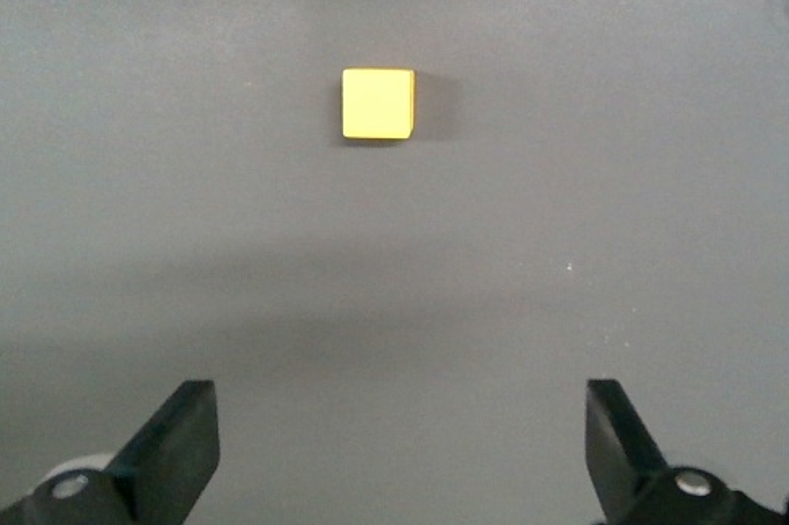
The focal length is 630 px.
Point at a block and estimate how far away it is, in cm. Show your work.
Pixel: (378, 95)
Opposite edges: (344, 104), (414, 104)
Size in pixels = 414 - 344 = 70 px
Real size ≈ 5.2 cm
Depth = focal length · real size / size in pixels = 630 · 5.2 / 70 = 46.8 cm
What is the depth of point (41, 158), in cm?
53.4
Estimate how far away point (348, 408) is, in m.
0.57
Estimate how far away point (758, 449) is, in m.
0.56
